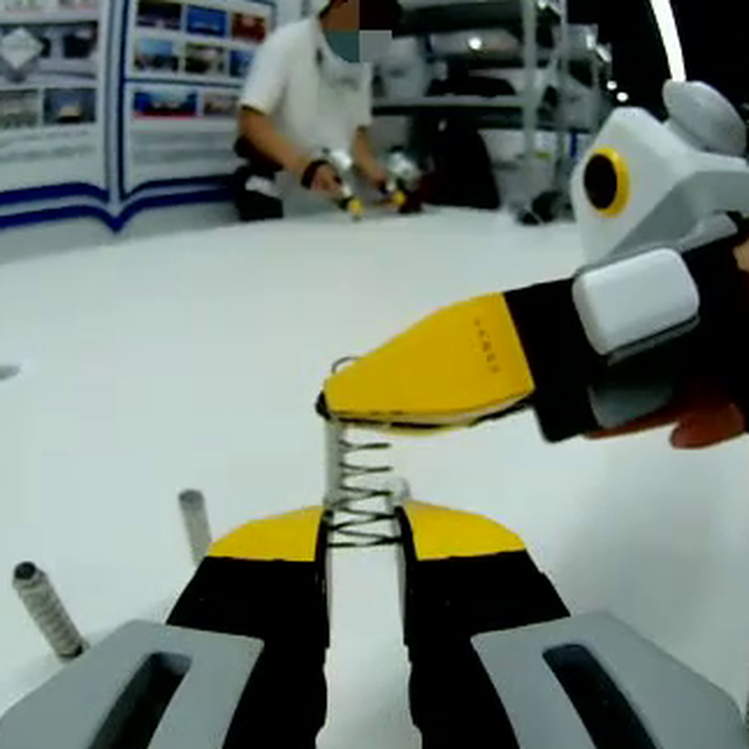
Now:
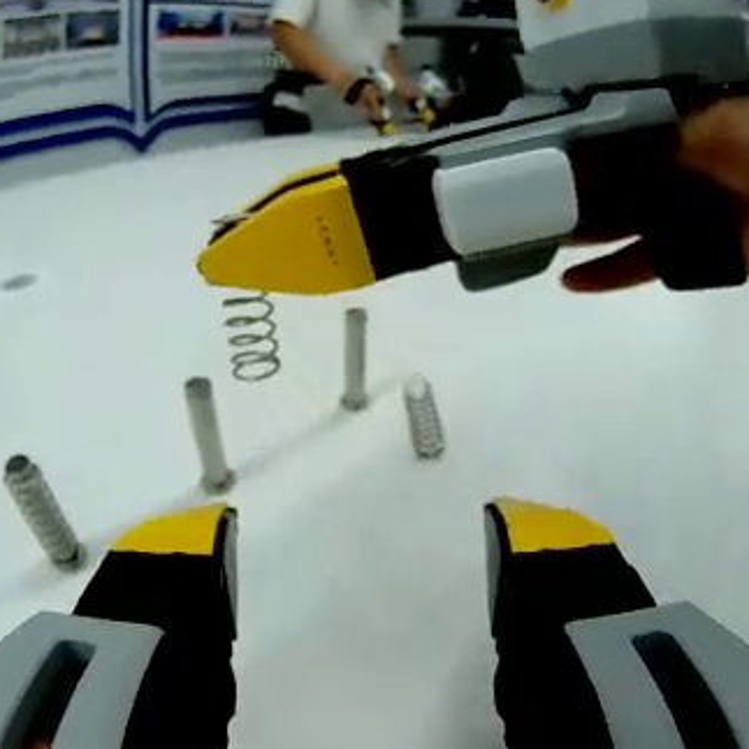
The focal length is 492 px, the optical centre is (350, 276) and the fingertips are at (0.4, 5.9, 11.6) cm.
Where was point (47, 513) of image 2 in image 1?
[53, 614]
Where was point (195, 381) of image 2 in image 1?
[189, 493]
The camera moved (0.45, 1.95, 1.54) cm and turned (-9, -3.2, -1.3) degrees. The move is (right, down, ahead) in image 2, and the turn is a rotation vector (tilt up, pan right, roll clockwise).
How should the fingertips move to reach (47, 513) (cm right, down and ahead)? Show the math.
In image 1: (53, 614)
Lens distortion: too large to triangulate
Depth ≈ 14.3 cm
Right of the camera ≈ -11.4 cm
Down from the camera ≈ 8.9 cm
Offset = (right, down, depth) - fingertips = (-11.4, 8.9, 14.3) - (0.4, 5.9, 11.6) = (-11.8, 3.0, 2.7) cm
Would closing now pinch that exact spot? no
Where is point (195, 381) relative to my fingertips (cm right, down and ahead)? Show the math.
In image 1: (189, 493)
Lens distortion: too large to triangulate
Depth ≈ 19.3 cm
Right of the camera ≈ -6.4 cm
Down from the camera ≈ 4.4 cm
Offset = (right, down, depth) - fingertips = (-6.4, 4.4, 19.3) - (0.4, 5.9, 11.6) = (-6.8, -1.5, 7.7) cm
Would closing now pinch that exact spot? no
